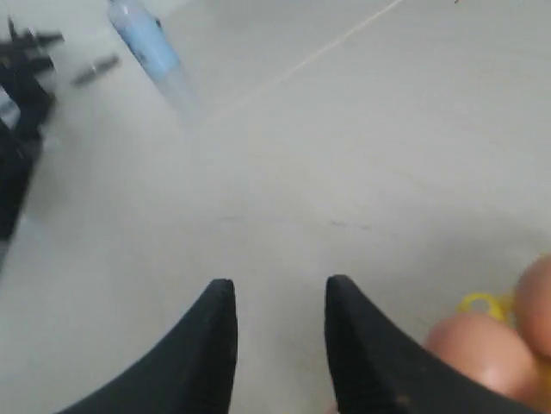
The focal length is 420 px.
[request] Guess how far the pale blue tube located at (153, 49) is from the lens. No need to be exact.
[reply] The camera is 40in from the pale blue tube located at (153, 49).
[request] Find the distance between point (185, 29) and the camera. No need to be exact.
[reply] Close to 53in.
[request] Which sits in front relative to the camera, point (266, 141) or point (356, 319)?
[reply] I'd say point (356, 319).
[request] Quick sanity check: point (52, 335) more than 6in out from the camera? Yes or no?
[reply] yes
[request] If I'm looking through this camera, how far away is point (287, 159)? No need to be exact.
[reply] Looks like 18in.
[request] What distance is point (106, 208) from the camera at? No need to be exact.
[reply] Approximately 22in.
[request] What's the z-distance of point (467, 322) from the camera? No need to be exact.
[reply] 6in or so.
